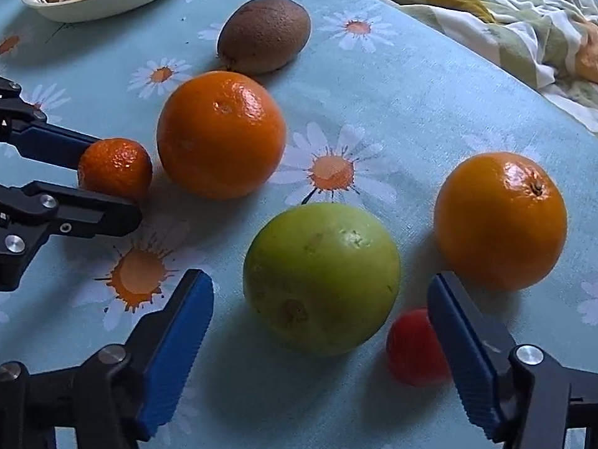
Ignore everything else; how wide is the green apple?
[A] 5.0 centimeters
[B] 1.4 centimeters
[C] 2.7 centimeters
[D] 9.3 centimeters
A
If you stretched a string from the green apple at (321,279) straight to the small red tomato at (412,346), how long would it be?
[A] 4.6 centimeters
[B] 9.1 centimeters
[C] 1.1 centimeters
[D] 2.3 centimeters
A
